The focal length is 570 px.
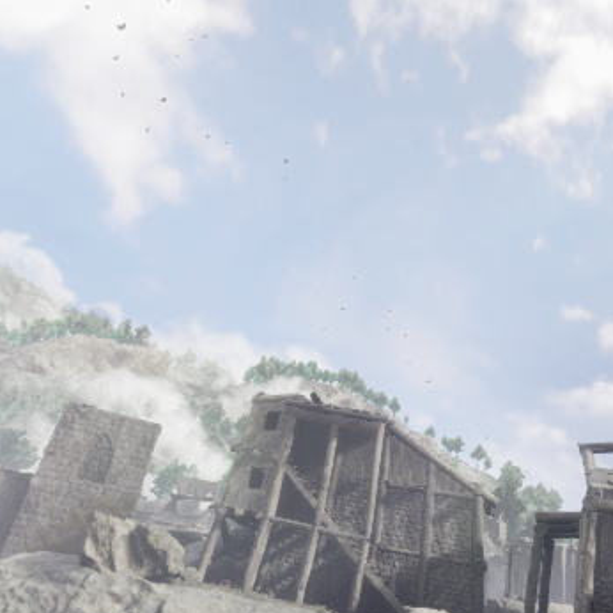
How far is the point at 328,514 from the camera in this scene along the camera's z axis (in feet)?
87.3

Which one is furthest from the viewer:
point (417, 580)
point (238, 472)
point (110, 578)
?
point (238, 472)

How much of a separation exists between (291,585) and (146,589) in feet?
27.0

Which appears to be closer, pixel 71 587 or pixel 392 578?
pixel 71 587

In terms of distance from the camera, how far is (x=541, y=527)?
24407 mm

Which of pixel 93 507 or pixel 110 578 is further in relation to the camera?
pixel 93 507

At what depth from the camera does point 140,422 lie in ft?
128

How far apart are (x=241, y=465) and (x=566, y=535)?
53.3ft

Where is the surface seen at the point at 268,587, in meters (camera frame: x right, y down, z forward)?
(-1.54, 13.06, 27.84)

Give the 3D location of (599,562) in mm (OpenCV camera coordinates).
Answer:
(10039, 8670, 18862)

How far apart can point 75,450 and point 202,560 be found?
14629mm

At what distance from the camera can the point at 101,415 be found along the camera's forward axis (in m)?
38.8

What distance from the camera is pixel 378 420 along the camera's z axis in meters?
28.2

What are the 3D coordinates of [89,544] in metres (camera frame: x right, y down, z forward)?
(-8.17, 9.15, 23.73)

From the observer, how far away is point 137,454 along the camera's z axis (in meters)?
38.4

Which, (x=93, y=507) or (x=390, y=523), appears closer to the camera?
(x=390, y=523)

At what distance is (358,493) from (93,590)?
486 inches

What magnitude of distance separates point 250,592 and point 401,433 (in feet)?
33.2

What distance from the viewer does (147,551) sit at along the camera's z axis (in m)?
23.8

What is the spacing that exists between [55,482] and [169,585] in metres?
17.2

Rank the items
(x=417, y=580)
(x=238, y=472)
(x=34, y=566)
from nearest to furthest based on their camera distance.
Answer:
(x=34, y=566) → (x=417, y=580) → (x=238, y=472)

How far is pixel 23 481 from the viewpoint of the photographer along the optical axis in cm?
3778

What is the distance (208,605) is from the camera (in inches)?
872
